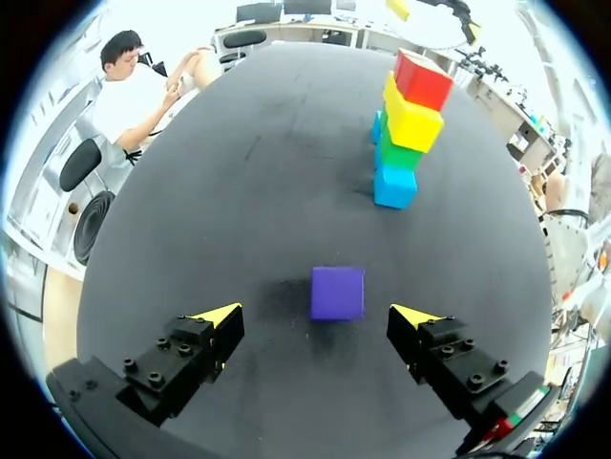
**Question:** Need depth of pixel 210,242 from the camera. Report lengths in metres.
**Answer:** ~0.151 metres

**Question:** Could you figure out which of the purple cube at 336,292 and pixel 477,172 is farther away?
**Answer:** Pixel 477,172

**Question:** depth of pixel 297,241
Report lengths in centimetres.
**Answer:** ~15.6 centimetres

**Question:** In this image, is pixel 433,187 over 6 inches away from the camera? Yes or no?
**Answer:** Yes

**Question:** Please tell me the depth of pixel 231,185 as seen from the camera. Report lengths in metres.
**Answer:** ~0.175 metres

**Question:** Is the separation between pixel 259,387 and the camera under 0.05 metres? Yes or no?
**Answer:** No

